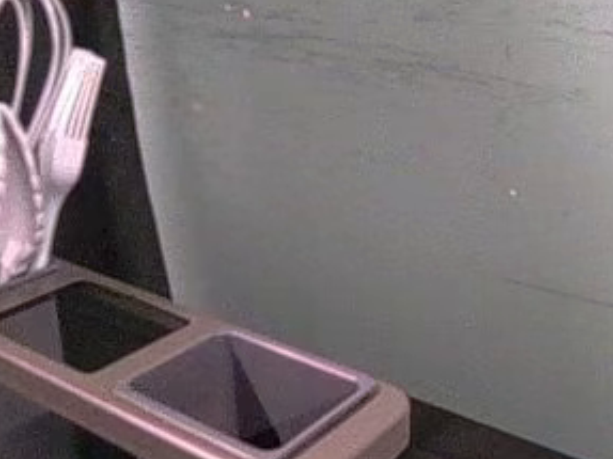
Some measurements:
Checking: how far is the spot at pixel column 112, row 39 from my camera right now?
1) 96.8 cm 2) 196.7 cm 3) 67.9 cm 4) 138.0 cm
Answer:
1
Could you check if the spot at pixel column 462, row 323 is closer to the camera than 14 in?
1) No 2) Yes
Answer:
1
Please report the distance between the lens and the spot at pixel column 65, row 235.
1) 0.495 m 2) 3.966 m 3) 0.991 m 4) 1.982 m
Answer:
3
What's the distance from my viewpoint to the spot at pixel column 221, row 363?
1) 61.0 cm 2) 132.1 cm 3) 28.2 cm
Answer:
3
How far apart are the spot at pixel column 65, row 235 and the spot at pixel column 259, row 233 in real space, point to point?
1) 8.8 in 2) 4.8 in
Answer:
1
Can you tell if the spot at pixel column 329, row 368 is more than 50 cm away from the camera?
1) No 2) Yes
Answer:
1
